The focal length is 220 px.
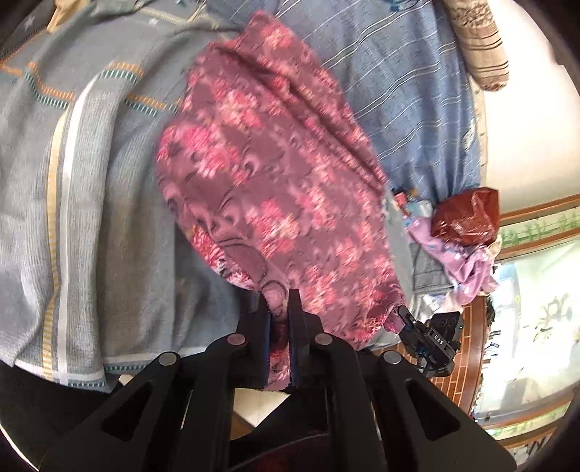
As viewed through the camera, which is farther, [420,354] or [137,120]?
[420,354]

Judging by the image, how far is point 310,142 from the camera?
279 millimetres

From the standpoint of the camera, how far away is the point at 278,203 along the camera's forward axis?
0.705 ft

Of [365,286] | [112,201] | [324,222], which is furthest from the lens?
[365,286]

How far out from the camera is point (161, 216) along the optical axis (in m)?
0.14

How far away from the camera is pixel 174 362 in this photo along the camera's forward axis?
0.06 meters

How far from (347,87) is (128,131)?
1.423 ft

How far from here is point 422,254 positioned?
0.66m

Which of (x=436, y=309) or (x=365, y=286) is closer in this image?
(x=365, y=286)

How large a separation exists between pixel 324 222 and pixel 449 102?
51.7 cm

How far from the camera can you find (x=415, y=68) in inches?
12.63

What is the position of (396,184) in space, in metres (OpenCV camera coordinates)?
(0.374, -0.178, 0.647)

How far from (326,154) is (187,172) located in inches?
8.67

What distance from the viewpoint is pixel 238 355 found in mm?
71

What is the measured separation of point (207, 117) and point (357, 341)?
340 millimetres

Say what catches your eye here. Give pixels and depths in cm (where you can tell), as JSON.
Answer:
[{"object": "blue checked quilt", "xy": [406, 91], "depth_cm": 37.6}, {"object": "striped bolster", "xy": [482, 47]}, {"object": "purple cloth", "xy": [457, 254], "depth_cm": 59.3}, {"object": "grey blanket", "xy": [91, 218]}, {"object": "dark red bag", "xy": [468, 214], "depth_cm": 56.4}]

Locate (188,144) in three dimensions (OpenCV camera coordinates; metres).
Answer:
(-0.071, -0.071, 0.148)

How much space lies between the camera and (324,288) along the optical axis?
25.8 centimetres
